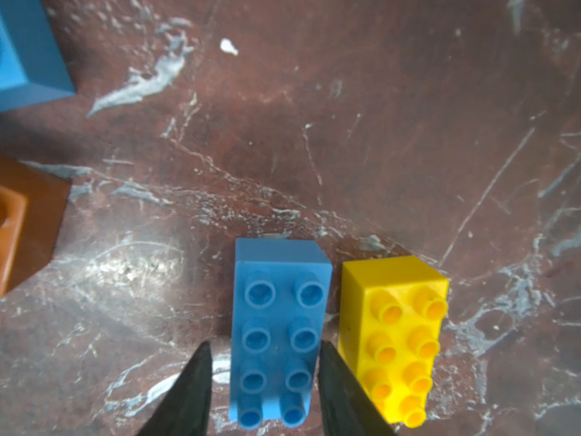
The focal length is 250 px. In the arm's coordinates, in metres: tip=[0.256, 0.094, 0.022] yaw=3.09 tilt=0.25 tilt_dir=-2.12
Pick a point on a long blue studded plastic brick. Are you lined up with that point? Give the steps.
Long blue studded plastic brick: at (280, 301)
Spot straight below the gripper: (266, 354)
Gap right in the picture ≈ 0.004 m
Gap up in the picture ≈ 0.026 m
Picture right, in the arm's axes = (cos(yaw), sin(yaw)) = (cos(3.09), sin(3.09)) = (-0.999, 0.052)
Picture up, in the arm's axes = (-sin(yaw), cos(yaw)) = (-0.052, -0.999)
Move = gap right × picture right + gap up × picture up = 0.004 × (-0.999, 0.052) + 0.026 × (-0.052, -0.999) = (-0.005, -0.026) m
New position = tip + move = (0.256, 0.094) + (-0.005, -0.026) = (0.251, 0.068) m
Distance to move = √((-0.005)² + (-0.026)²) = 0.026 m
Lined up (within 0.02 m)? 0.026 ≥ 0.02, so no
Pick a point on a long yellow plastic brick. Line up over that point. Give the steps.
Long yellow plastic brick: at (393, 332)
Spot straight below the gripper: (266, 354)
Gap right in the picture ≈ 0.046 m
Gap up in the picture ≈ 0.011 m
Picture right, in the arm's axes = (cos(yaw), sin(yaw)) = (cos(3.09), sin(3.09)) = (-0.999, 0.052)
Picture up, in the arm's axes = (-sin(yaw), cos(yaw)) = (-0.052, -0.999)
Move = gap right × picture right + gap up × picture up = 0.046 × (-0.999, 0.052) + 0.011 × (-0.052, -0.999) = (-0.047, -0.009) m
New position = tip + move = (0.256, 0.094) + (-0.047, -0.009) = (0.209, 0.085) m
Distance to move = √((-0.047)² + (-0.009)²) = 0.048 m
Lined up to begin with (within 0.02 m)? 0.048 ≥ 0.02, so no
